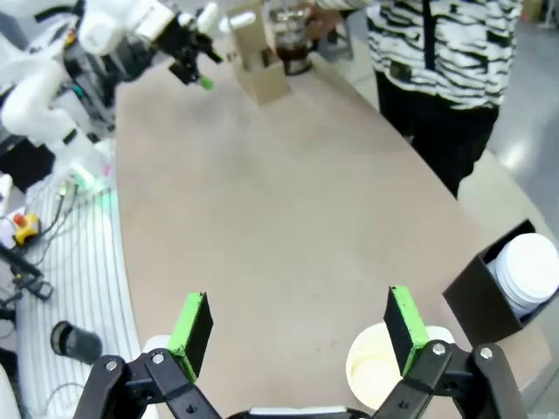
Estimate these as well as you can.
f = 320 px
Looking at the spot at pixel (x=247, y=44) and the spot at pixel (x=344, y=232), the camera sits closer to the spot at pixel (x=344, y=232).
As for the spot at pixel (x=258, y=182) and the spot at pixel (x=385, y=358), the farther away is the spot at pixel (x=258, y=182).
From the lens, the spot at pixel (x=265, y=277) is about 49.8 cm away.
